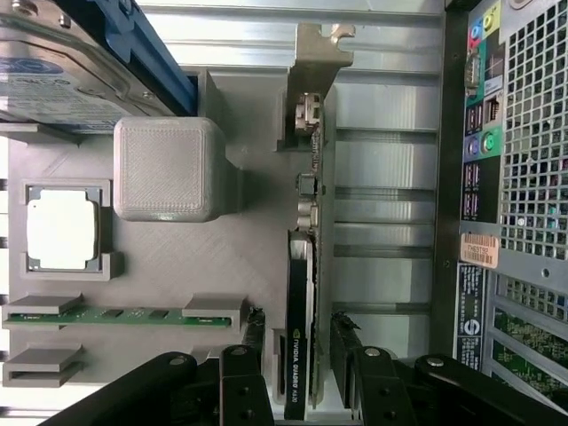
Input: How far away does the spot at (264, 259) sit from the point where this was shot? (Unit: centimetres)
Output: 24 centimetres
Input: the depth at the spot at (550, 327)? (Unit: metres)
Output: 0.16 metres
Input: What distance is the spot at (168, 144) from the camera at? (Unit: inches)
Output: 4 inches
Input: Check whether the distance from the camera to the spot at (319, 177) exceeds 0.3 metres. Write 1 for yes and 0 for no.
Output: 0
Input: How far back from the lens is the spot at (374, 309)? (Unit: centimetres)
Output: 24 centimetres
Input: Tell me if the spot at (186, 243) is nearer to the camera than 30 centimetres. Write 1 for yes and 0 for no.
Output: 1
